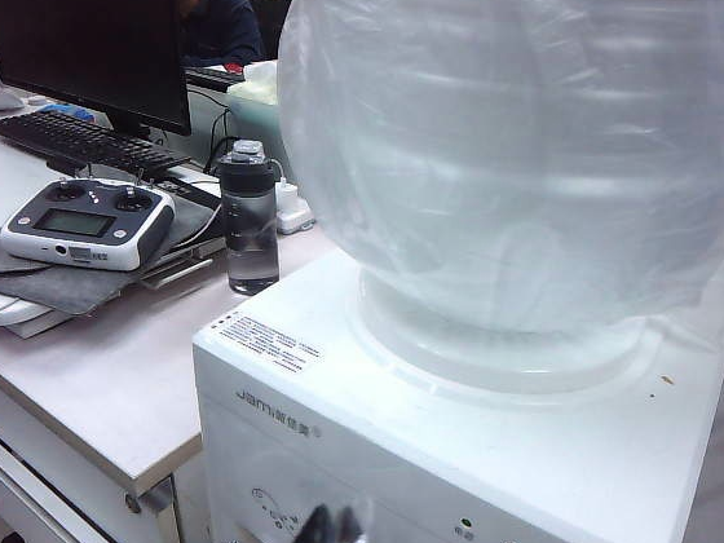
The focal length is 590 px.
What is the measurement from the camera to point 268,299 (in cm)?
42.0

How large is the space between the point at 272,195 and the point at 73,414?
0.344 metres

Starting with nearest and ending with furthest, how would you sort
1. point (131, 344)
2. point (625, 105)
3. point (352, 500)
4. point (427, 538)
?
point (625, 105) < point (427, 538) < point (352, 500) < point (131, 344)

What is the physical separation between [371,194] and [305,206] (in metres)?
0.762

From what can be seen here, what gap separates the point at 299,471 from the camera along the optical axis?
14.18 inches

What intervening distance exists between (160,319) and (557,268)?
1.978ft

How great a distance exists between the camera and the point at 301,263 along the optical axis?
2.996 ft

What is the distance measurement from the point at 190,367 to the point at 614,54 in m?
0.577

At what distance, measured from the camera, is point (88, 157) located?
103.5 cm

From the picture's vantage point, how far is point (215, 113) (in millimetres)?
1132

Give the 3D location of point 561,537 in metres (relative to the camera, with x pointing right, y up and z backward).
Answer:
(0.090, -0.120, -0.263)

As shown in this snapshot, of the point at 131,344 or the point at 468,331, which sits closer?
the point at 468,331

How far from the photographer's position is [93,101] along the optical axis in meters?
1.058

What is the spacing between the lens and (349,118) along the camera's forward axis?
27.4 centimetres

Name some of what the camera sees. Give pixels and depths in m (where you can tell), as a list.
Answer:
- big clear bottle (520,150)
- keyboard (71,138): 1.114 m
- desk (118,384): 0.649 m
- smoky-grey bottle (248,223): 0.772 m
- remote controller (87,223): 0.737 m

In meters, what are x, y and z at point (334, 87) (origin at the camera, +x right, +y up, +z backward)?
(-0.013, 0.085, -0.275)

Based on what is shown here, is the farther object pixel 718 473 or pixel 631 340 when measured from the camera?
pixel 718 473

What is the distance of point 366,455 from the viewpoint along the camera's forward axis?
1.043 ft
